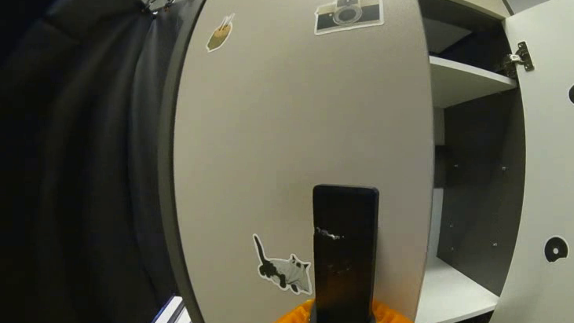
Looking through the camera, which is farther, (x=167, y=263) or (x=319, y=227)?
(x=167, y=263)

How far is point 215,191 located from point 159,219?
0.898 ft

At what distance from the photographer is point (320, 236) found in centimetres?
9.9

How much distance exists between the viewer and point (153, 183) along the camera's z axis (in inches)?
13.90

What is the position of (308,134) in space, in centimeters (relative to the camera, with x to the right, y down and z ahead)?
(1.1, -1.6, 12.7)

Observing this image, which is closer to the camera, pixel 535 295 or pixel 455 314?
pixel 535 295

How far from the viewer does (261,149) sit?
0.134m

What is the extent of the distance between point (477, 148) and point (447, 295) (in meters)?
0.160

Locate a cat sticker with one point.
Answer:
(285, 269)

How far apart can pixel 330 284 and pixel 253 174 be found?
75mm

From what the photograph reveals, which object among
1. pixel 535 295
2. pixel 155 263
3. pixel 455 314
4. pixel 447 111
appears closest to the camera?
pixel 535 295

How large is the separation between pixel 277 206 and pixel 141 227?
33.0cm

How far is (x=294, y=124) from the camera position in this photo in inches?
5.10

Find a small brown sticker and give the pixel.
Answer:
(218,33)

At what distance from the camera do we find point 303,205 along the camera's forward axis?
0.419 feet

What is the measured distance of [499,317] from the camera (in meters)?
0.107

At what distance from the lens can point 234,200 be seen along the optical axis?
0.139m

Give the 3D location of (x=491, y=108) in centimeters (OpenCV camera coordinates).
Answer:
(17.3, -6.2, 16.3)

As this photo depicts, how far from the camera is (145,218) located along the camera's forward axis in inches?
13.74
